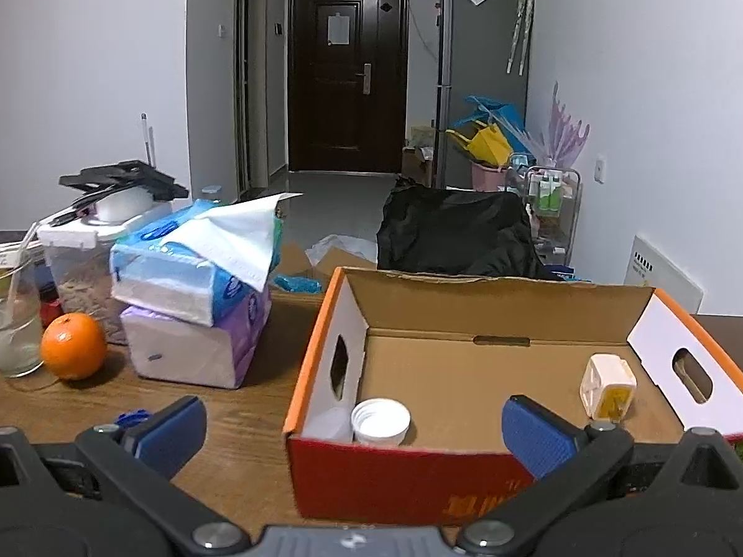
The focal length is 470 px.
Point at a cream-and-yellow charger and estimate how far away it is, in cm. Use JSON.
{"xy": [609, 387], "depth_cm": 31.7}
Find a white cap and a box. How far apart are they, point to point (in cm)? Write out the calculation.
White cap: at (380, 421), depth ≈ 32.1 cm
Box: at (487, 483), depth ≈ 22.9 cm
Difference across the image ≈ 5.5 cm
Depth difference = 32.1 - 22.9 = 9.2 cm
Total distance = √(difference across the image² + depth difference²) = √(5.5² + 9.2²) = 10.7 cm
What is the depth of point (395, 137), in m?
4.498
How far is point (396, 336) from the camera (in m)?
0.451
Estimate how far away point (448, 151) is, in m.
2.844
